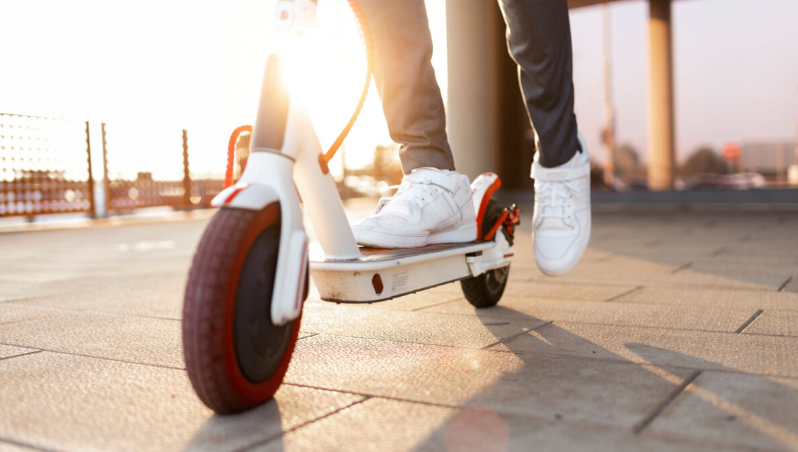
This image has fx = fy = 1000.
**How long would a straight line from the white sneaker at pixel (561, 212) to the front fork at pixel (275, 185) be? [m] No need to be exact.**
0.6 m

**Is it the case that the white sneaker at pixel (561, 212) lies farther from the camera than the scooter front wheel at pixel (236, 313)?**
Yes

**Find the depth of the surface at (565, 60). [m] No need to be exact.**
1.5 m

**Where along the depth axis is the front fork, counting from the camera? [m] No need to be exact.**
1.1 m

**I'd like the distance from the camera to the surface at (404, 13). [m] No need to be exact.**
1.4 m

**Find the real distance, not the image one, between the scooter front wheel at pixel (236, 313) and the surface at (565, 60). [m] No need to be exact.**
0.7 m

